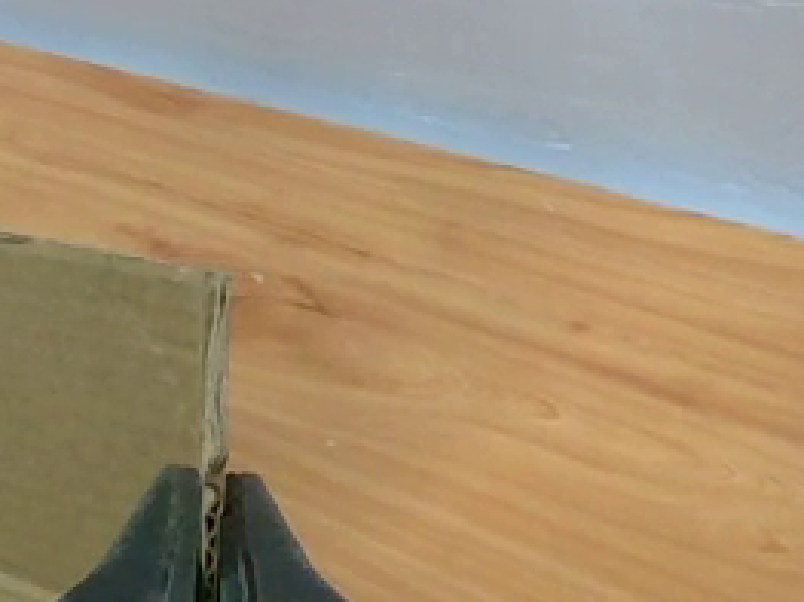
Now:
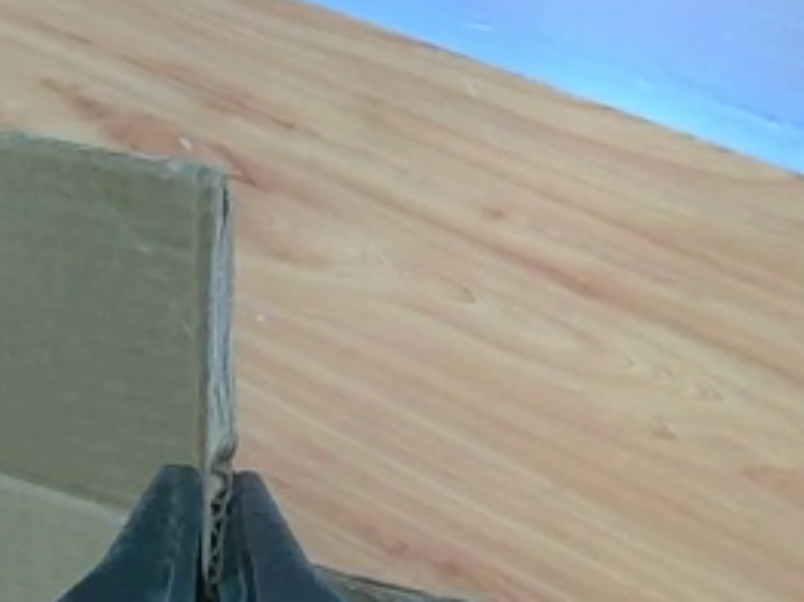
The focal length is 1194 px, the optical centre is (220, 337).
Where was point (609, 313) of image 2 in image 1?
[706, 421]
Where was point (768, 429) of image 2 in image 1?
out of view
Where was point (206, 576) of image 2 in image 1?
on the gripper
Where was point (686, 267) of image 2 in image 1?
[790, 369]
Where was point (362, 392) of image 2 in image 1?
[436, 515]
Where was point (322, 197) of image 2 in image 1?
[395, 320]
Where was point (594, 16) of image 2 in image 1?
[674, 123]
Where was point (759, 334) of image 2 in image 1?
out of view
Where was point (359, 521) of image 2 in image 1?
out of view
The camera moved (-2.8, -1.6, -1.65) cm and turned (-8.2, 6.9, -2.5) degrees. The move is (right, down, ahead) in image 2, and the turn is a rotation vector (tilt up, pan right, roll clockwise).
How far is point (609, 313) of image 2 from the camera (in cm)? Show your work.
Same point in image 1: (706, 421)
Lens distortion: small
Corrected for the turn = (706, 421) rotated by (8.2, -6.9, 2.5) degrees = (545, 267)
Parallax in x = 545 - 609 = -64 px
Pixels from centre = 545 - 220 = 325 px
Depth = (focal length × move right - pixels from centre × move ahead) / parallax = (1194 × (-2.8) - 325 × (-1.65)) / (-64) = (-3343.2 - (-536.25)) / (-64) = -2806.95 / (-64) = 43.9 cm
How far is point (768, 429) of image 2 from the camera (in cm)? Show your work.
Same point in image 1: out of view, so can't triangulate
Depth by eye ≈ 40.7 cm
